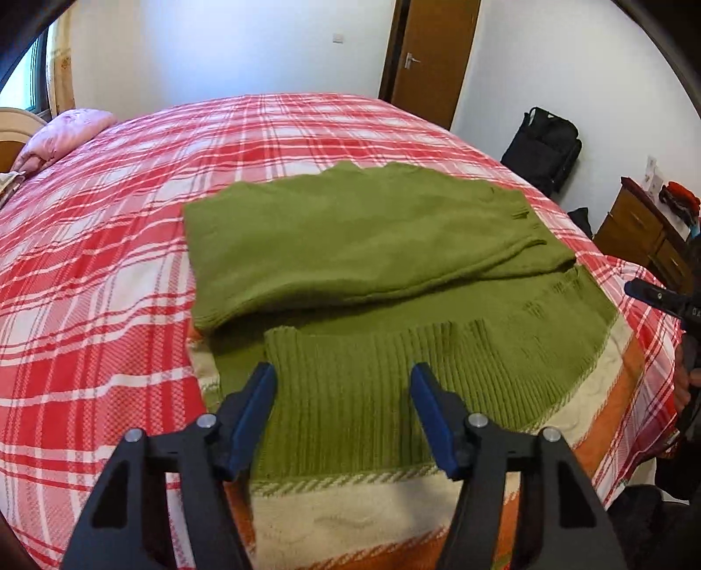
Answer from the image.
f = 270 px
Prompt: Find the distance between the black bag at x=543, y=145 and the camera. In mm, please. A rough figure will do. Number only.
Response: 1293

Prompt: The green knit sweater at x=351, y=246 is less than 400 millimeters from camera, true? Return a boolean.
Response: True

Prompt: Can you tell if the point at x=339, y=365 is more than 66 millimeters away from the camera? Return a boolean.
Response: True

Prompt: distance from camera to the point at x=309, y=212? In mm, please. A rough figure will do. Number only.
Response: 227

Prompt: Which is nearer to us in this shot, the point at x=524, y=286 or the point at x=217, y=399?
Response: point at x=217, y=399

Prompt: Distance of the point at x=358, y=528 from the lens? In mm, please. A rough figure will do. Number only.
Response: 83

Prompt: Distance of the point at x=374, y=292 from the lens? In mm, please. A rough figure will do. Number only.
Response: 165

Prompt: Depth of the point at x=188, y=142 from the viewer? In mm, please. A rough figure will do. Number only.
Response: 391

